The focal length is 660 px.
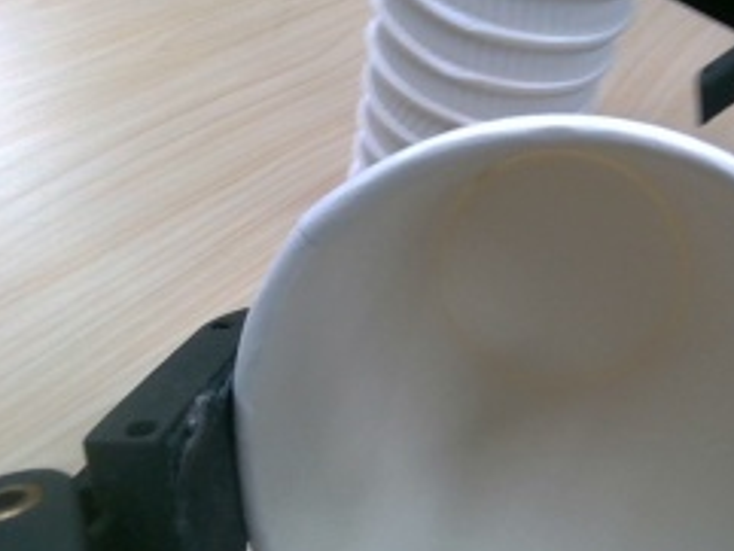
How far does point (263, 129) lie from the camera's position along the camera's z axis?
351mm

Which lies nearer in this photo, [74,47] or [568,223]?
[568,223]

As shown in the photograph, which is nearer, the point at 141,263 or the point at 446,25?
the point at 446,25

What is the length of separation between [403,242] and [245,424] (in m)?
0.034

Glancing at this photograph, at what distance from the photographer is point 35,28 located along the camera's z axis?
0.379 metres

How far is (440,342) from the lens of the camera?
0.375ft

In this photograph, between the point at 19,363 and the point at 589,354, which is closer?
the point at 589,354

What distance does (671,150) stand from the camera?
6.0 centimetres

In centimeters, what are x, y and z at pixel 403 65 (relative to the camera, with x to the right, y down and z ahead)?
(1.1, -6.2, 19.9)

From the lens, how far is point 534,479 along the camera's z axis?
10.4 centimetres

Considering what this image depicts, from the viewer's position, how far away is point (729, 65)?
0.272m

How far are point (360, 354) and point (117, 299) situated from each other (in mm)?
199

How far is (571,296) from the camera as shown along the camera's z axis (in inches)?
4.43

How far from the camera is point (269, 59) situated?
392mm

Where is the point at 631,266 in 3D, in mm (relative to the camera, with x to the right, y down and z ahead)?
(44, -2, 104)

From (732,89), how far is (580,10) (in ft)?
0.493

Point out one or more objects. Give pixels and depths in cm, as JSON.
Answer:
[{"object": "cup", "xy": [586, 391], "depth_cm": 11.4}]
